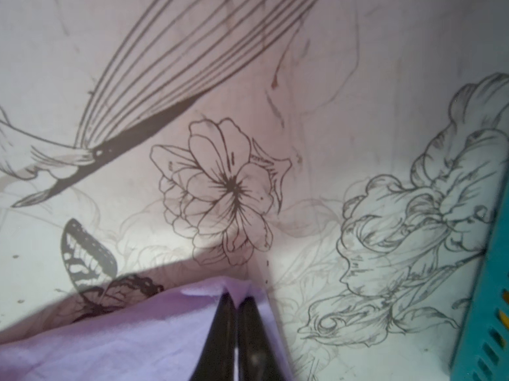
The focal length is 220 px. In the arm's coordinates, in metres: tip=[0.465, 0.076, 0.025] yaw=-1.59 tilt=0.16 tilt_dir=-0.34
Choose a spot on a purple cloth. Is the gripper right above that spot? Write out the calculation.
Purple cloth: pixel (144, 342)
Going straight down, the gripper lands at: (237, 291)
Error right in the image: about -0.045 m
Error up in the image: about -0.024 m
Image right, in the arm's axes = (cos(yaw), sin(yaw)) = (cos(-1.59), sin(-1.59)) = (-0.019, -1.000)
Image up, in the arm's axes = (-sin(yaw), cos(yaw)) = (1.000, -0.019)
Move = error right * image right + error up * image up = -0.045 * (-0.019, -1.000) + (-0.024) * (1.000, -0.019) = (-0.023, 0.045) m
New position = tip + move = (0.465, 0.076) + (-0.023, 0.045) = (0.442, 0.121) m
Distance to move = sqrt((-0.023)^2 + 0.045^2) = 0.051 m
Lined up (within 0.02 m)? 0.051 >= 0.02, so no
